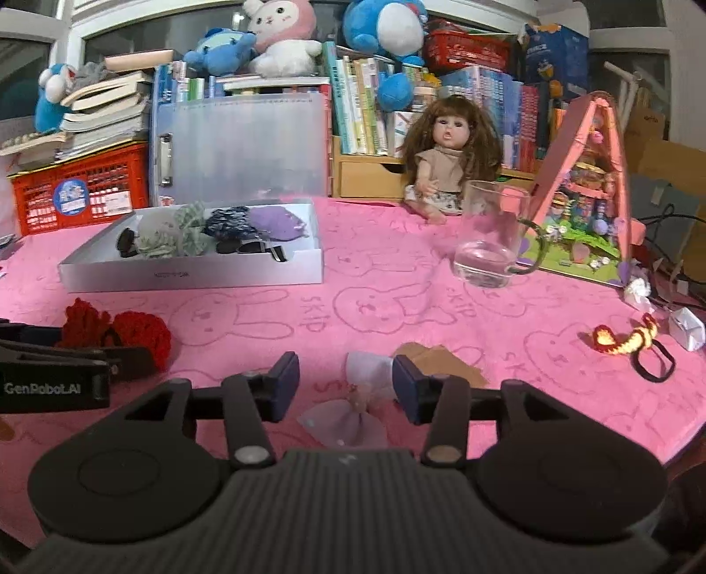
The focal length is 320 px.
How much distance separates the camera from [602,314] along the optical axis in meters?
0.28

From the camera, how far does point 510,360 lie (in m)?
0.22

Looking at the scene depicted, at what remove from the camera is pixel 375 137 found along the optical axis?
25.78 inches

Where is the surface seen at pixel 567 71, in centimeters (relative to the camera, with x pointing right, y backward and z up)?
(52.7, -53.6, 50.2)

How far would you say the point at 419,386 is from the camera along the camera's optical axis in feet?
0.31

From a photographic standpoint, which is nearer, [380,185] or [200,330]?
[200,330]

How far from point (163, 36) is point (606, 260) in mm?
1132

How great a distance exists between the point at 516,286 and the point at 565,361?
130 millimetres

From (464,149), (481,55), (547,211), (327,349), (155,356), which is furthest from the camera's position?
(481,55)

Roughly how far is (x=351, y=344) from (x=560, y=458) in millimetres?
192

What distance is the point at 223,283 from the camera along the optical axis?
0.30 metres

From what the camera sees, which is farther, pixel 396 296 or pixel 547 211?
pixel 547 211

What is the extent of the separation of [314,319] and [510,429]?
0.21m

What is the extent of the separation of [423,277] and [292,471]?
12.10 inches

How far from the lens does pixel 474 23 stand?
0.65 m

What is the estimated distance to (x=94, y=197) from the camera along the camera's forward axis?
501mm

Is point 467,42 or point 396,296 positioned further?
point 467,42

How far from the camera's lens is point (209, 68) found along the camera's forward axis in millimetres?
517

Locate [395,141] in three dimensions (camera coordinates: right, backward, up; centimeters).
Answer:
(9.4, -61.5, 27.9)

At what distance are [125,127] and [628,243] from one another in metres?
0.83

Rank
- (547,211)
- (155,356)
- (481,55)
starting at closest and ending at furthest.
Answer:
(155,356)
(547,211)
(481,55)

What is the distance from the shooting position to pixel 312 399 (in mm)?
185

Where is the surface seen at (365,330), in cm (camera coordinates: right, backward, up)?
(1.3, -25.2, -3.8)
